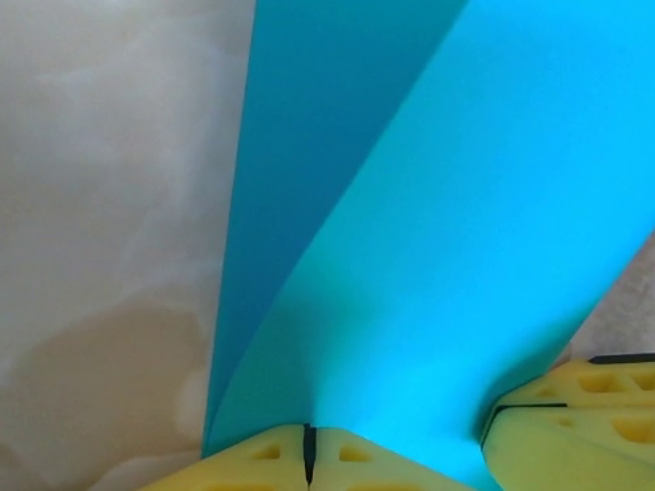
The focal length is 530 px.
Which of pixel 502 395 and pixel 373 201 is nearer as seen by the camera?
pixel 373 201

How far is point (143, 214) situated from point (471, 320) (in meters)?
0.07

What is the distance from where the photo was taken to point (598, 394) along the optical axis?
0.12 meters

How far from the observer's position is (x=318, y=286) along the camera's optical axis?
0.272 feet

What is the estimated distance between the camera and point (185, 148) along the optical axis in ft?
0.23

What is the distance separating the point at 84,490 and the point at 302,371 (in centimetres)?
3.7

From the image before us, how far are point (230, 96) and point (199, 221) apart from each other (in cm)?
1.8

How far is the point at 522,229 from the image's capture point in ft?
0.35

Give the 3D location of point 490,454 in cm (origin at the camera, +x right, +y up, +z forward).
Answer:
(3.9, -5.0, 12.4)

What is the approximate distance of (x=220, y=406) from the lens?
8.0cm

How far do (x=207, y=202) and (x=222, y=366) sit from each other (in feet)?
0.08

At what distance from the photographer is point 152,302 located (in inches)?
2.78

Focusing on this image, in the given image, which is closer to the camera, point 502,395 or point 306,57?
point 306,57

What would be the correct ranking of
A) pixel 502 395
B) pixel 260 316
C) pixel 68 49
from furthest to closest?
pixel 502 395
pixel 260 316
pixel 68 49

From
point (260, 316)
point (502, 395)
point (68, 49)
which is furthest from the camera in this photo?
point (502, 395)

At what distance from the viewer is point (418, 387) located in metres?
0.11

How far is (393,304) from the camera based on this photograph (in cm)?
9.4

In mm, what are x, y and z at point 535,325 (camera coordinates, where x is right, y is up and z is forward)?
(49, -19, 125)

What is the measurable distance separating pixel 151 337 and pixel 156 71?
0.04 meters

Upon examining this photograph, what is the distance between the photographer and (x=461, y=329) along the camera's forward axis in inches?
4.28

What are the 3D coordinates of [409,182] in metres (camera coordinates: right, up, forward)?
(0.013, 0.010, 0.086)

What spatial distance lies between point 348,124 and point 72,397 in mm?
54

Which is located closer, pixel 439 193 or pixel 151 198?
pixel 151 198
